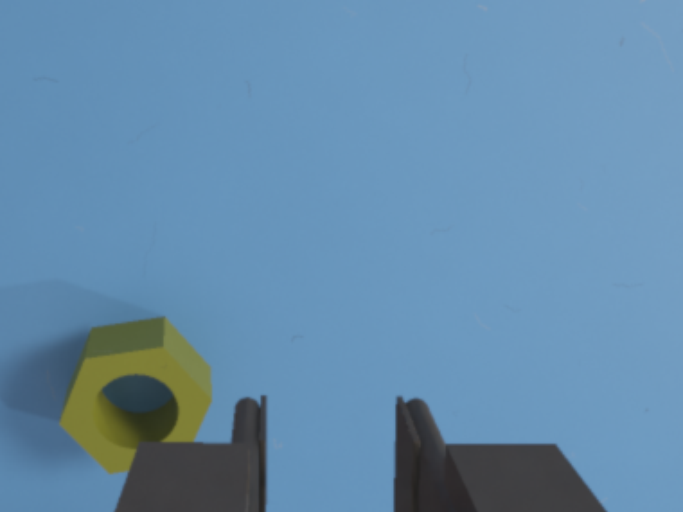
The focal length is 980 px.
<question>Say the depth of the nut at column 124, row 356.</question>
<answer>27.3 centimeters</answer>
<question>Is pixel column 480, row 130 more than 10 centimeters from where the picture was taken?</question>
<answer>yes</answer>
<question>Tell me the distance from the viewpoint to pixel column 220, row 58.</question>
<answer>26.6 centimeters</answer>
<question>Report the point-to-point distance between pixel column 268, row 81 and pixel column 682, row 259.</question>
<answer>14.1 centimeters</answer>
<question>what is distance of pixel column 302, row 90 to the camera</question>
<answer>27.3 centimeters</answer>
